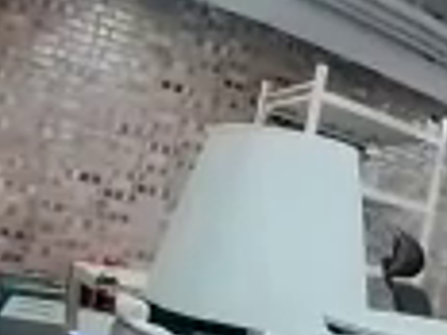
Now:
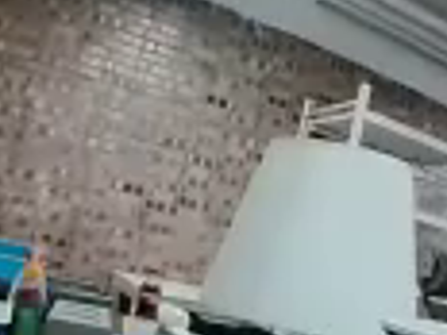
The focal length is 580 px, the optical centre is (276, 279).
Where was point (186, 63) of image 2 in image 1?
[140, 49]
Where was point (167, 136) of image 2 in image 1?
[123, 123]
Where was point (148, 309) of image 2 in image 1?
[105, 301]
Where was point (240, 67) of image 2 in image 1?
[195, 51]
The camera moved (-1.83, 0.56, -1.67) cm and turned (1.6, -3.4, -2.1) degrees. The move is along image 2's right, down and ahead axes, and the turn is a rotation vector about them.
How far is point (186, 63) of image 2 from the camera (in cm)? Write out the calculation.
Match in image 1: (140, 49)
Lens distortion: too large to triangulate
Estimated depth ≈ 296.5 cm
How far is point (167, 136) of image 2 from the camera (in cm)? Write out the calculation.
Match in image 1: (123, 123)
Lens distortion: too large to triangulate
Estimated depth ≈ 295.9 cm
